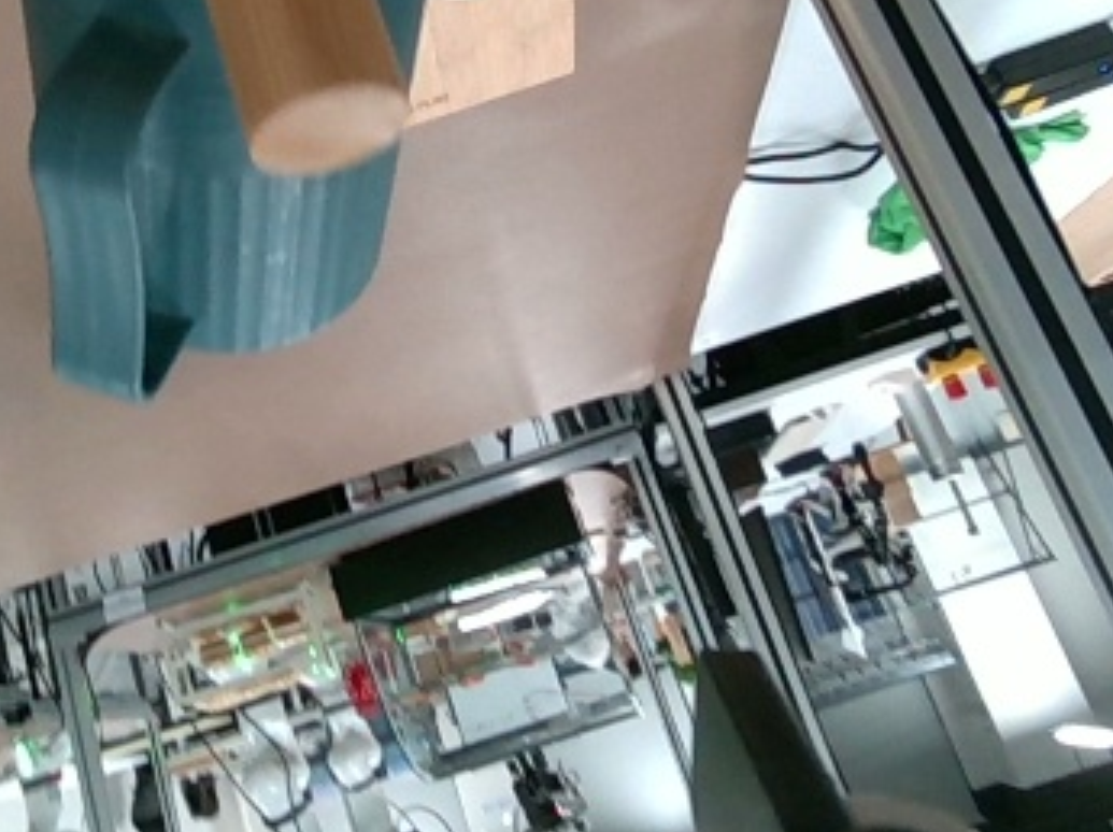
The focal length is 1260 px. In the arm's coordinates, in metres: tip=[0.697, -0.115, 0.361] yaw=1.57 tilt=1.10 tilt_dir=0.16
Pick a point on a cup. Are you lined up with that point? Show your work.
Cup: pixel (179, 246)
Spot straight below the gripper: (143, 65)
Error right in the picture ≈ -0.005 m, ignoring height (the point only appears right of the landing spot because of the viewpoint)
Error up in the picture ≈ -0.047 m
Picture right, in the arm's axes = (cos(yaw), sin(yaw)) = (cos(1.57), sin(1.57)) = (0.001, 1.000)
Picture up, in the arm's axes = (-sin(yaw), cos(yaw)) = (-1.000, 0.001)
Move = error right × picture right + error up × picture up = -0.005 × (0.001, 1.000) + (-0.047) × (-1.000, 0.001) = (0.047, -0.005) m
Target = tip + move = (0.697, -0.115) + (0.047, -0.005) = (0.744, -0.120) m
Length of the move = √(0.047² + (-0.005)²) = 0.047 m
Lined up (within 0.02 m)? 0.047 ≥ 0.02, so no
